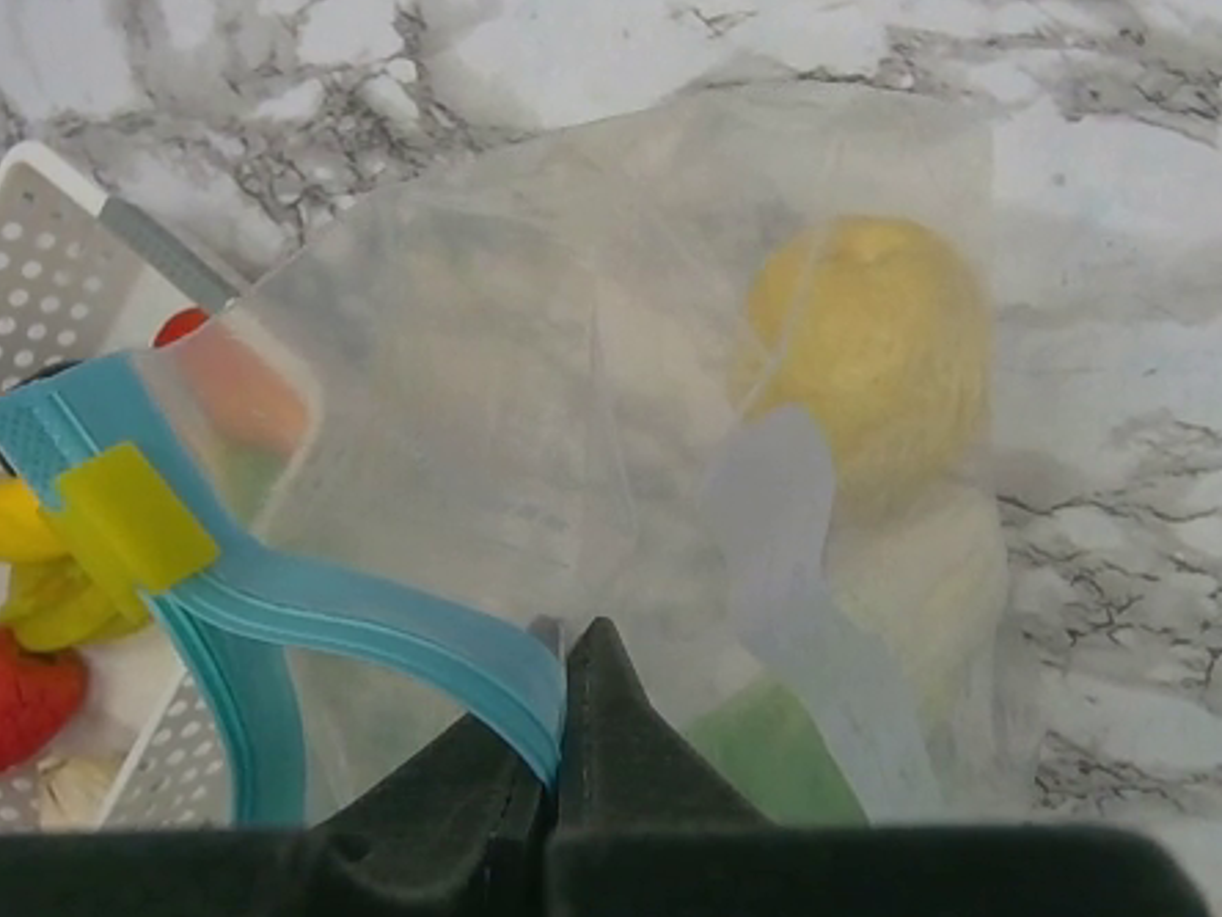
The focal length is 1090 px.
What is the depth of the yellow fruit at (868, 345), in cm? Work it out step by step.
Physical size ≈ 10.0 cm
Opposite edges: (765, 263), (979, 433)
Size in the image = sqrt((979 - 765)^2 + (433 - 263)^2) = 273 px
Distance = focal length * physical size / size in the image = 1090 * 10.0 / 273 = 39.9 cm
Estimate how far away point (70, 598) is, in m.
0.48
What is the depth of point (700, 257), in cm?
41.3
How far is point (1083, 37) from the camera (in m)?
0.36
